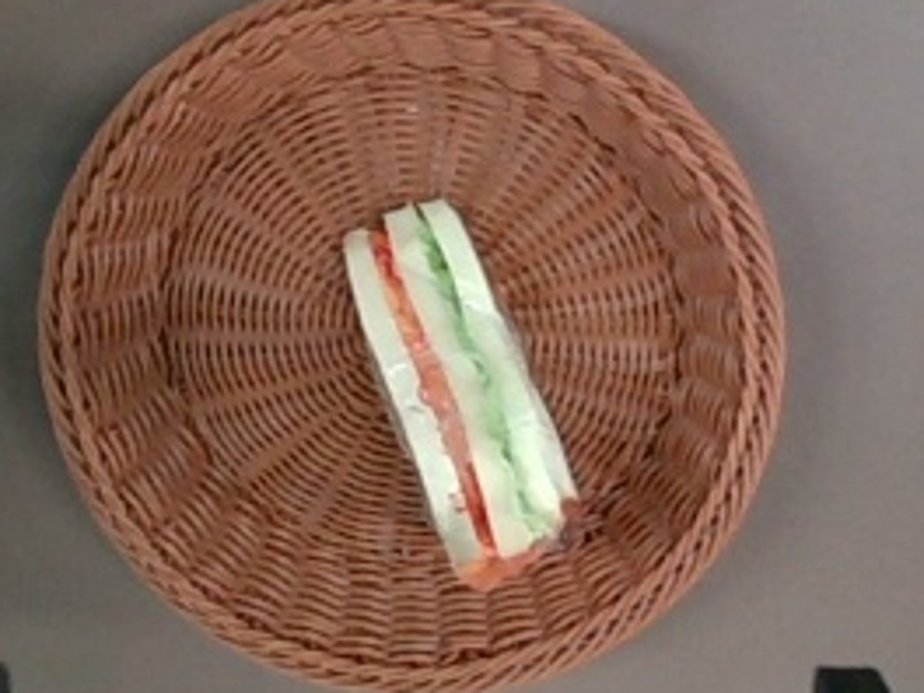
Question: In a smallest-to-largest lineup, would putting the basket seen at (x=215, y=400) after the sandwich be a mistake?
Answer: no

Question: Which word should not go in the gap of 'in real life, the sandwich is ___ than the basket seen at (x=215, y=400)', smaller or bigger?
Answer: bigger

